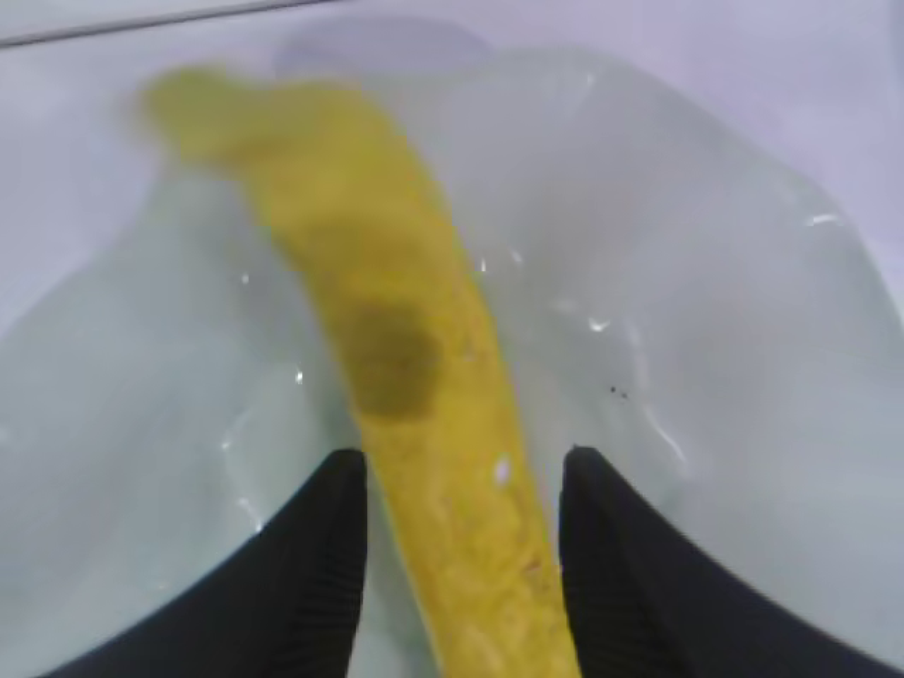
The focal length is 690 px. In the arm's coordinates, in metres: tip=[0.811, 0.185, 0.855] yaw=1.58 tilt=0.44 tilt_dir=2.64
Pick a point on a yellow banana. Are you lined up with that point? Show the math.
Yellow banana: pixel (424, 396)
Where the gripper would land: (425, 456)
Error right in the image ≈ 0.000 m
Error up in the image ≈ 0.013 m
Image right, in the arm's axes = (cos(yaw), sin(yaw)) = (cos(1.58), sin(1.58)) = (-0.009, 1.000)
Image up, in the arm's axes = (-sin(yaw), cos(yaw)) = (-1.000, -0.009)
Move = error right * image right + error up * image up = 0.000 * (-0.009, 1.000) + 0.013 * (-1.000, -0.009) = (-0.013, 0.000) m
Goal = tip + move = (0.811, 0.185) + (-0.013, 0.000) = (0.798, 0.185) m
Length of the move = sqrt((-0.013)^2 + 0.000^2) = 0.013 m
Lined up (within 0.02 m)? 0.013 < 0.02, so yes
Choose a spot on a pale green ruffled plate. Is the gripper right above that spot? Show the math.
Pale green ruffled plate: pixel (678, 283)
Where the gripper would land: (425, 456)
Error right in the image ≈ 0.082 m
Error up in the image ≈ 0.043 m
Image right, in the arm's axes = (cos(yaw), sin(yaw)) = (cos(1.58), sin(1.58)) = (-0.009, 1.000)
Image up, in the arm's axes = (-sin(yaw), cos(yaw)) = (-1.000, -0.009)
Move = error right * image right + error up * image up = 0.082 * (-0.009, 1.000) + 0.043 * (-1.000, -0.009) = (-0.044, 0.082) m
Goal = tip + move = (0.811, 0.185) + (-0.044, 0.082) = (0.767, 0.267) m
Length of the move = sqrt((-0.044)^2 + 0.082^2) = 0.093 m
Lined up (within 0.02 m)? 0.093 >= 0.02, so no
